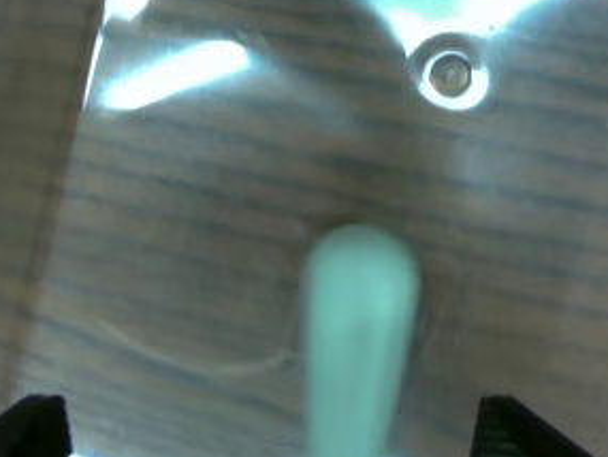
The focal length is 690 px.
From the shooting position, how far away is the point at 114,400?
17.8 cm

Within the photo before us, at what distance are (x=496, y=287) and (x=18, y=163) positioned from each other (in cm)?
11.9

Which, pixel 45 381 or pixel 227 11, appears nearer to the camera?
pixel 227 11

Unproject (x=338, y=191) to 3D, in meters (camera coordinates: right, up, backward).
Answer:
(0.008, 0.009, -0.164)

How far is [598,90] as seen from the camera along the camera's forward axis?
15.7cm

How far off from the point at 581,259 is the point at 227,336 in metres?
0.09

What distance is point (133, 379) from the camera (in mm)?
177

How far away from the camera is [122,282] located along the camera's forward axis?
17.1 centimetres

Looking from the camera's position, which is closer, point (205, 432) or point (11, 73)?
point (11, 73)

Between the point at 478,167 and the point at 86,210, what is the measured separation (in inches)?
3.70

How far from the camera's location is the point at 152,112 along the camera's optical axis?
0.16 metres

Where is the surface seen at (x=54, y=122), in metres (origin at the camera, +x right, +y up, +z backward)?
(-0.060, 0.025, -0.161)

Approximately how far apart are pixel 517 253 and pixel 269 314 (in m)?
0.06

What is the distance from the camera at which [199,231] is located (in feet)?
0.55

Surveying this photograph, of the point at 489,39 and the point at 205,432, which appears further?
the point at 205,432

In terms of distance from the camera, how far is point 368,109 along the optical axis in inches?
6.27

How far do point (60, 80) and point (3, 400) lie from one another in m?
0.09

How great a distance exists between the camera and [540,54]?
0.16 meters

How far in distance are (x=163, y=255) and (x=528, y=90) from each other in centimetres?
9.4

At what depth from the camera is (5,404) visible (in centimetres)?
17.9

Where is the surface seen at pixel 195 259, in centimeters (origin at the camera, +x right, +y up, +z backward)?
(-2.7, -0.7, -16.9)
